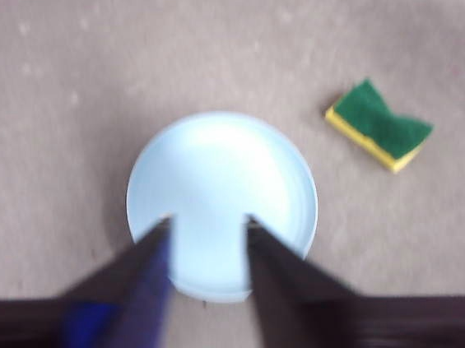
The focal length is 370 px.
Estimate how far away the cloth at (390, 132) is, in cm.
41.3
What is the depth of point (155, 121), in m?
0.47
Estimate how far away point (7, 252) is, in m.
0.39
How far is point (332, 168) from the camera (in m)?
0.44
